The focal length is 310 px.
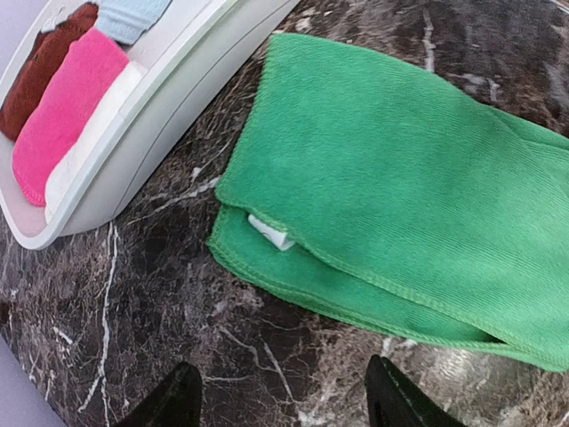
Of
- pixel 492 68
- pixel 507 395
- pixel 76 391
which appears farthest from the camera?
pixel 76 391

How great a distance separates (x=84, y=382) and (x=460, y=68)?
1.433 feet

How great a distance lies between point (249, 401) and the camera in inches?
7.46

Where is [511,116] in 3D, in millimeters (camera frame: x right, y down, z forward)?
(149, -62, 147)

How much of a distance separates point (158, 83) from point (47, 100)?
0.142 m

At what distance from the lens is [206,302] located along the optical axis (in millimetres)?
207

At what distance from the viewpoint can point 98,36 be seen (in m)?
0.189

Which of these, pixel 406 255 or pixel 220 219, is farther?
pixel 220 219

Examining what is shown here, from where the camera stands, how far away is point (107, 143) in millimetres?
148

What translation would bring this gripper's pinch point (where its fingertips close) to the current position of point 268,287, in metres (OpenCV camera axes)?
(-0.008, -0.011, 0.084)

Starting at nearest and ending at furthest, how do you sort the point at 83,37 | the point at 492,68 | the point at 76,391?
the point at 492,68, the point at 83,37, the point at 76,391

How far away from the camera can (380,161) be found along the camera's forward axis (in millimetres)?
167

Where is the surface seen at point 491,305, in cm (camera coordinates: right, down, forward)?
(11.5, 4.9, 13.0)

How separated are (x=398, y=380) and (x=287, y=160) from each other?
13.8 centimetres

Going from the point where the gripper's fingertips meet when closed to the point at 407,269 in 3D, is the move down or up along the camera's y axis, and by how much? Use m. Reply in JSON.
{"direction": "up", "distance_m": 0.024}

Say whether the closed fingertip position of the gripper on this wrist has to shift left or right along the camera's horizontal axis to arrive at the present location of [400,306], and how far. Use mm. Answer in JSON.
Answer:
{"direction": "right", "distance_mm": 65}

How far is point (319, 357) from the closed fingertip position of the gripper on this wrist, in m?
0.098

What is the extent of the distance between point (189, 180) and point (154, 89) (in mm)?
87

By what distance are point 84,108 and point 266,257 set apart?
0.186m

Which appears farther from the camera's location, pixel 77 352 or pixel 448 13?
pixel 77 352

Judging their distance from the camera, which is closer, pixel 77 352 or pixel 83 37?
pixel 83 37

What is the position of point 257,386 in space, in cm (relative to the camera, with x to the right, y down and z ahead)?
(-1.4, 11.9, 18.9)

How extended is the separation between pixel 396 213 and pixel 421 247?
2.4 centimetres

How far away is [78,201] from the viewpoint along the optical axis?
0.520 feet

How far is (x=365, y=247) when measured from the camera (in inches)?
6.42

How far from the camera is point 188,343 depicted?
8.21 inches

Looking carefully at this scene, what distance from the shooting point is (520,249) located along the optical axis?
133 millimetres
